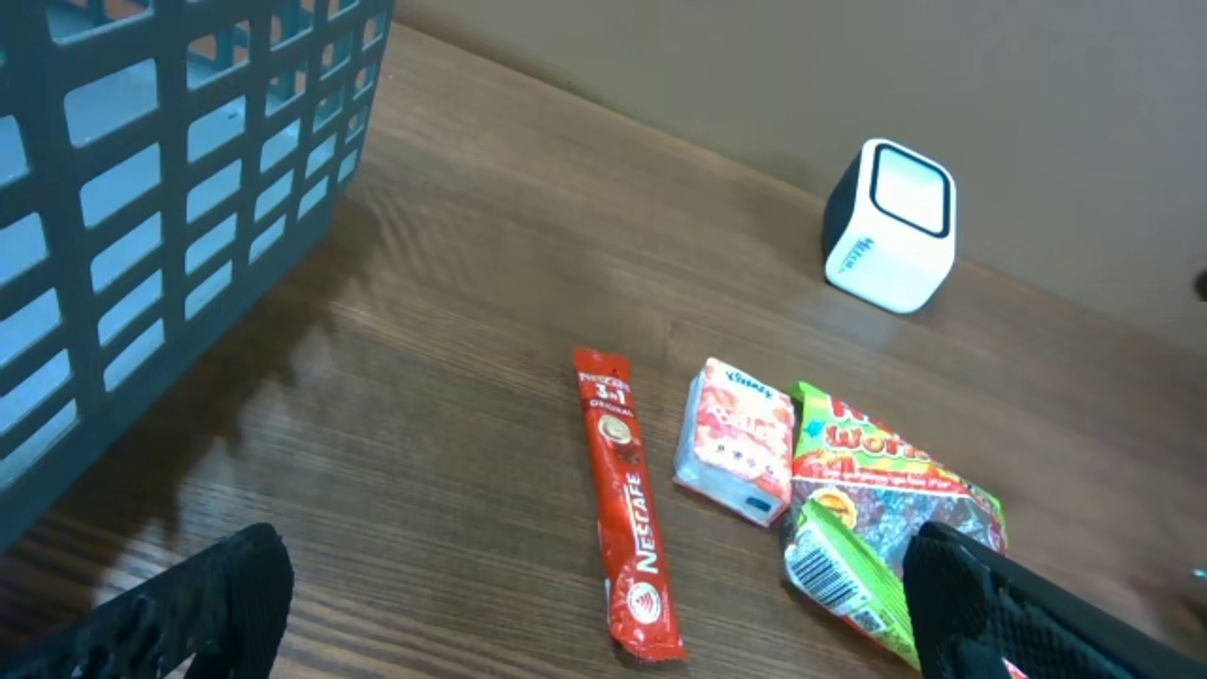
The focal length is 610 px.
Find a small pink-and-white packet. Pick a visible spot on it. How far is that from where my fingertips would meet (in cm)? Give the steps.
Where the fingertips would meet: pixel (600, 557), depth ≈ 9.5 cm
Small pink-and-white packet: pixel (736, 438), depth ≈ 29.3 cm
Forward = object depth - fingertip depth = 29.3 - 9.5 = 19.8 cm
Right of the fingertips ≈ 6.3 cm
Down from the fingertips ≈ 1.3 cm
Total distance = √(forward² + right² + down²) = √(19.8² + 6.3² + 1.3²) = 20.8 cm
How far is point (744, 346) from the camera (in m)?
0.400
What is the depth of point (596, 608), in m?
0.244
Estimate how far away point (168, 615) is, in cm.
7.0
